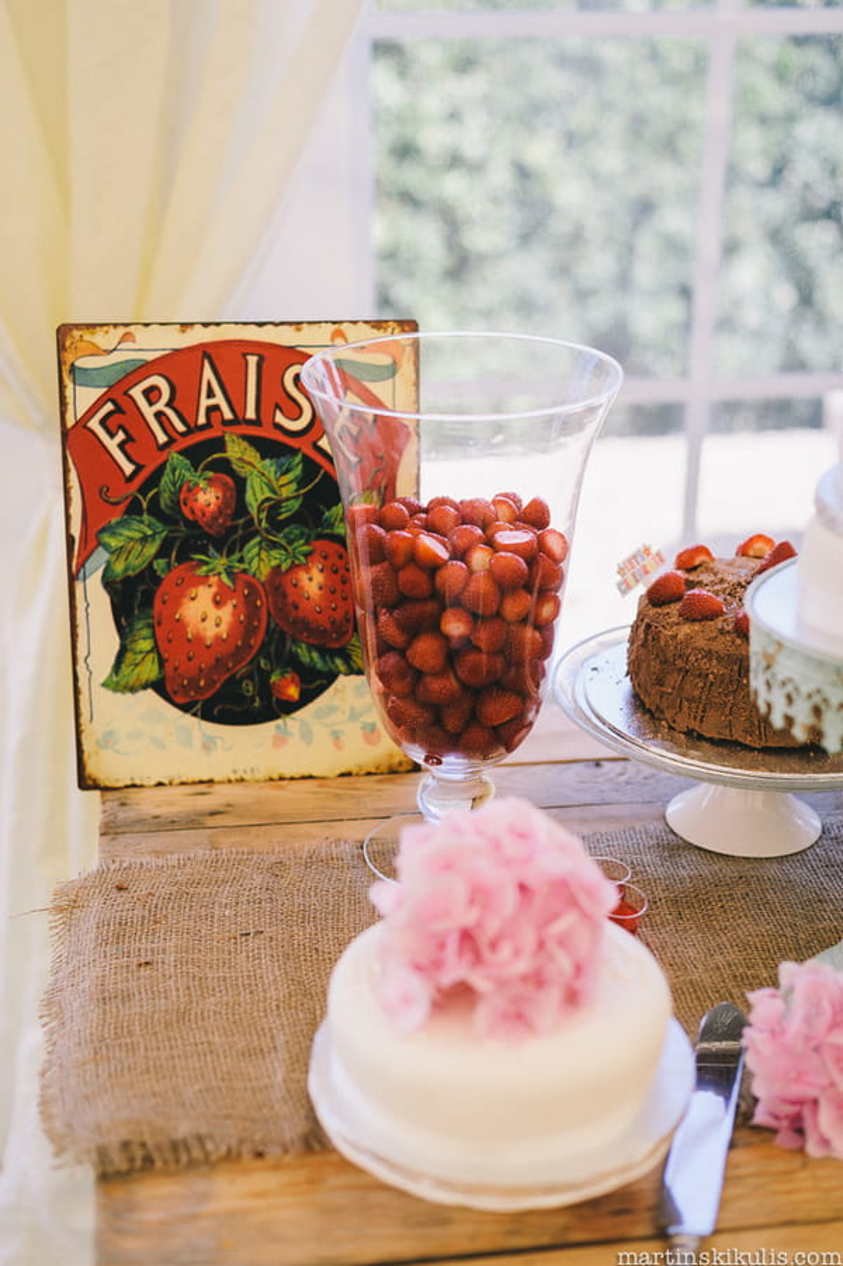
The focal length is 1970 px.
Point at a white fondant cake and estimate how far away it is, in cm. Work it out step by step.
Location: (491, 1078)
Edge pixels: (333, 1084), (656, 1061)
Apparent size = sqrt((656 - 333)**2 + (1084 - 1061)**2) = 324 px
True size ~ 19.6 cm
Distance from the camera = focal length * true size / apparent size = 1970 * 19.6 / 324 = 119.2 cm
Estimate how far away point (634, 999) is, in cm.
122.0
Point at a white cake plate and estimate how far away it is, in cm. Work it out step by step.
Location: (507, 1186)
Edge pixels: (336, 1147), (670, 1136)
Apparent size = sqrt((670 - 336)**2 + (1147 - 1136)**2) = 334 px
True size ~ 20.5 cm
Distance from the camera = focal length * true size / apparent size = 1970 * 20.5 / 334 = 120.9 cm
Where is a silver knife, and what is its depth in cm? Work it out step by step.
Location: (704, 1131)
Edge pixels: (690, 1261), (729, 1002)
Apparent size = sqrt((729 - 690)**2 + (1261 - 1002)**2) = 262 px
True size ~ 17.1 cm
Distance from the camera = focal length * true size / apparent size = 1970 * 17.1 / 262 = 128.6 cm
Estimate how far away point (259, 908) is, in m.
1.564
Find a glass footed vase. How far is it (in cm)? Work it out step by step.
Location: (458, 536)
Edge pixels: (391, 873), (467, 333)
Apparent size = sqrt((467 - 391)**2 + (873 - 333)**2) = 545 px
True size ~ 42.8 cm
Distance from the camera = focal length * true size / apparent size = 1970 * 42.8 / 545 = 154.7 cm
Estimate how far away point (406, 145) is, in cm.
209.7
